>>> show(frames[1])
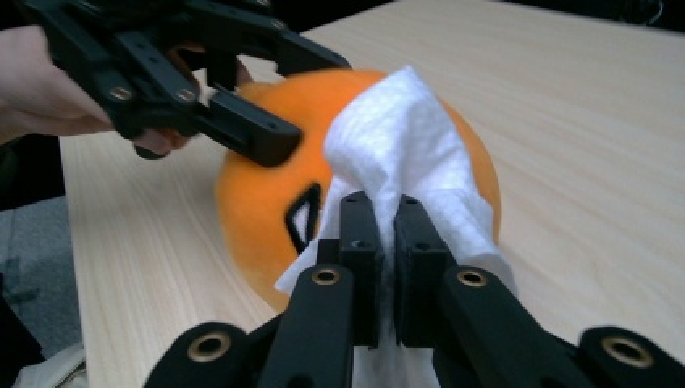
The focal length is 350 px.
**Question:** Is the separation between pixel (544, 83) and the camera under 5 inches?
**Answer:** Nope

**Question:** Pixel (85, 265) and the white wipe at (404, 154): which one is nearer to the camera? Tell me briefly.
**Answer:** The white wipe at (404, 154) is in front.

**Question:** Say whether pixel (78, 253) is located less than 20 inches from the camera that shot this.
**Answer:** Yep

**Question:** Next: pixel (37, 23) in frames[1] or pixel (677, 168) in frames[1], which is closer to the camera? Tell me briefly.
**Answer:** Pretty sure it's pixel (37, 23) in frames[1].

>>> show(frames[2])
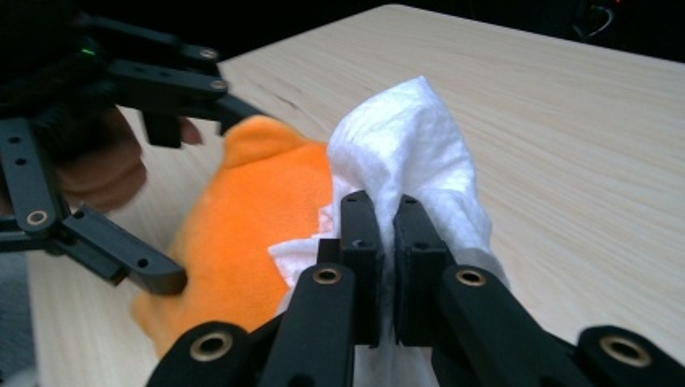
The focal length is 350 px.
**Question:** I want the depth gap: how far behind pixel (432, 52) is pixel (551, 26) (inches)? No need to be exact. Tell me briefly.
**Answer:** The gap is 38 inches.

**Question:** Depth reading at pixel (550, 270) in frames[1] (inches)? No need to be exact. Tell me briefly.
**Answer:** Around 8 inches.

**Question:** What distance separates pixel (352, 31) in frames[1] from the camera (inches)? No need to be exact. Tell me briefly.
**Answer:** It's about 20 inches away.

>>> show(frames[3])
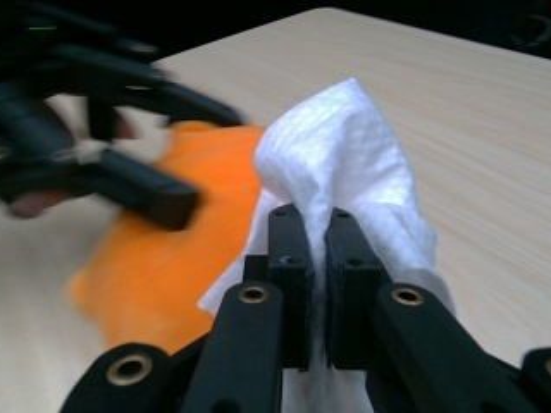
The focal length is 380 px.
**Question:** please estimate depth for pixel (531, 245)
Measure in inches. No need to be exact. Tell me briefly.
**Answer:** The depth is 9 inches.

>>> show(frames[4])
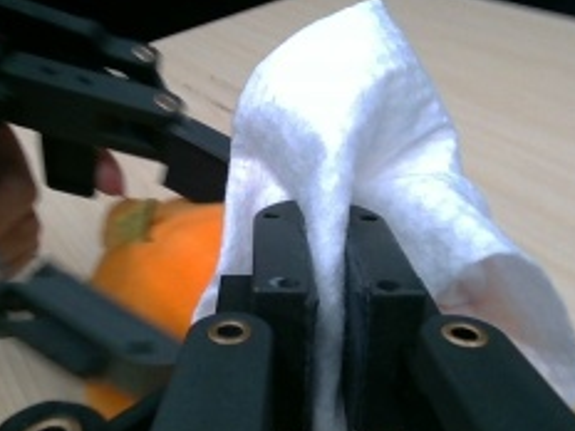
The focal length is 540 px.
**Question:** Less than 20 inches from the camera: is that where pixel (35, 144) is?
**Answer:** Yep

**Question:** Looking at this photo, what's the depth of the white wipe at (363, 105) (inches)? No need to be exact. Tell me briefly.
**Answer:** The white wipe at (363, 105) sits about 4 inches away.

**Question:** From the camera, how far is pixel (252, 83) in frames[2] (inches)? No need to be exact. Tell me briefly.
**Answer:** That's 18 inches.

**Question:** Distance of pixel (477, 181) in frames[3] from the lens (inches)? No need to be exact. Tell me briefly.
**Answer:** 11 inches.

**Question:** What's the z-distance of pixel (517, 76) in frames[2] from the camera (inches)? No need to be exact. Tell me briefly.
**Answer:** I'd say 15 inches.

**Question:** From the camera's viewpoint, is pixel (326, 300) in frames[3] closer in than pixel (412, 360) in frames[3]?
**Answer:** Nope

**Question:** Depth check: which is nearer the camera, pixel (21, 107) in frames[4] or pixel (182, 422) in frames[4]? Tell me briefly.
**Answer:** It's pixel (182, 422) in frames[4].

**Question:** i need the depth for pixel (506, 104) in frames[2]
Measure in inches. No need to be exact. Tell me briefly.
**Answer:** The depth is 14 inches.

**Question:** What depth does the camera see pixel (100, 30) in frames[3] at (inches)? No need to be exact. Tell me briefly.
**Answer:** Somewhere near 7 inches.

